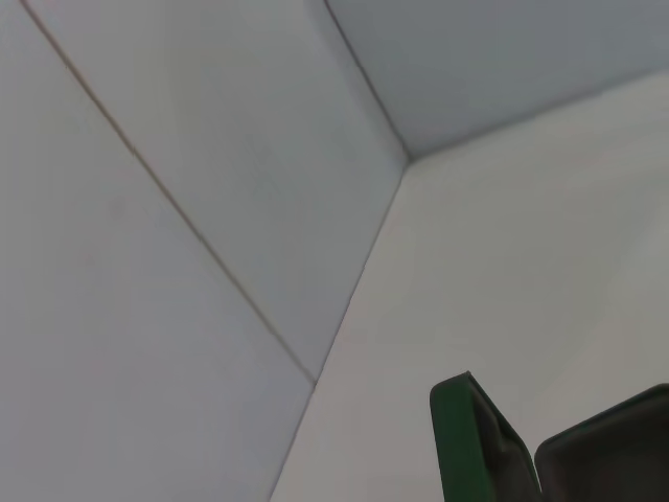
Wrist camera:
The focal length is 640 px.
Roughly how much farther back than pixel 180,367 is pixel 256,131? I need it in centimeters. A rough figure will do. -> 11 cm
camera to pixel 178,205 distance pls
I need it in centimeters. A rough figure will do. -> 41 cm
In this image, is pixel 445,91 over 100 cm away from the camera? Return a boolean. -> False
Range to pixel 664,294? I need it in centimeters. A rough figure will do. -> 38 cm
